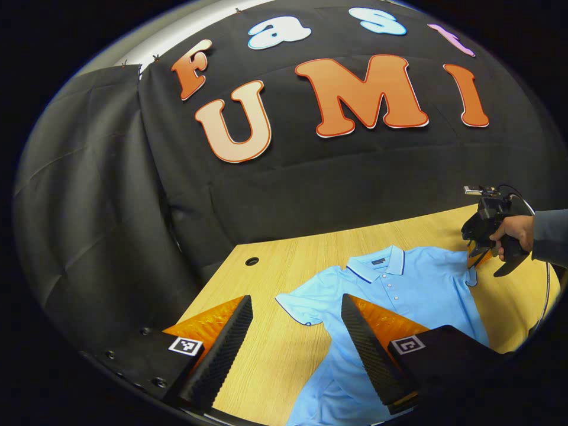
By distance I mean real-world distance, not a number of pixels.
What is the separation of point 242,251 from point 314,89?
2.593ft

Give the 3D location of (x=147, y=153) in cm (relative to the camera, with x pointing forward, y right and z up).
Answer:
(67.0, -64.0, 31.5)

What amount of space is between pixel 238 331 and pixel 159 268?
772mm

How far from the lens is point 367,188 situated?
626 millimetres

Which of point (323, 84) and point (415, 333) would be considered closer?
point (415, 333)

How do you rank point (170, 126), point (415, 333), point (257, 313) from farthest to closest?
point (170, 126)
point (257, 313)
point (415, 333)

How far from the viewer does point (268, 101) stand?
0.544 metres

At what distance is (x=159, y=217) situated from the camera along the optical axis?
69.3cm

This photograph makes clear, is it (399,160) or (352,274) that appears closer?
(352,274)

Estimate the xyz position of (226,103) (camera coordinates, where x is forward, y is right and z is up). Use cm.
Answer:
(57.6, -22.0, 46.6)

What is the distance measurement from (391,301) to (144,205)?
3.037 ft

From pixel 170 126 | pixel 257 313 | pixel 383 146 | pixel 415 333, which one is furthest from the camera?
pixel 170 126

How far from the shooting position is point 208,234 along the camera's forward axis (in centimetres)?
84.5

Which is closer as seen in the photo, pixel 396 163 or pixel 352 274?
pixel 352 274

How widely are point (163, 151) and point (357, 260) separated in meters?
0.941

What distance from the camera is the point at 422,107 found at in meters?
0.408

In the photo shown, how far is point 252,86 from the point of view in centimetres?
52.1

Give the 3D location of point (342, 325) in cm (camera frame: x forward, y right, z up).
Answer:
(32.6, 12.2, -27.3)

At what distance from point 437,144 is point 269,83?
0.633 m

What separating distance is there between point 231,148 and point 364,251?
636 mm

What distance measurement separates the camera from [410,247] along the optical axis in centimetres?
49.2

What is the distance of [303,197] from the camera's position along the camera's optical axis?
0.707 m

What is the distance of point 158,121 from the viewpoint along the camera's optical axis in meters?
0.655
